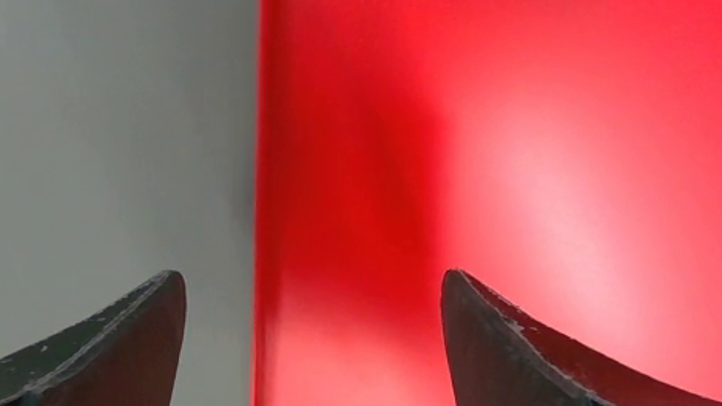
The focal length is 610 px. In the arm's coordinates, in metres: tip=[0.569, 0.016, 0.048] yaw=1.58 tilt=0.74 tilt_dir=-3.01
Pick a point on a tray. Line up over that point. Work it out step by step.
Tray: pixel (576, 119)
Going straight down, the gripper lands at: (320, 263)
Gap right in the image ≈ 0.066 m
Gap up in the image ≈ 0.040 m
Image right, in the arm's axes = (cos(yaw), sin(yaw)) = (cos(1.58), sin(1.58)) = (-0.009, 1.000)
Image up, in the arm's axes = (-sin(yaw), cos(yaw)) = (-1.000, -0.009)
Move = gap right × image right + gap up × image up = 0.066 × (-0.009, 1.000) + 0.040 × (-1.000, -0.009) = (-0.041, 0.066) m
Target = tip + move = (0.569, 0.016) + (-0.041, 0.066) = (0.528, 0.082) m
Distance to move = √((-0.041)² + 0.066²) = 0.078 m
Lined up before moving (within 0.02 m)? 0.078 ≥ 0.02, so no
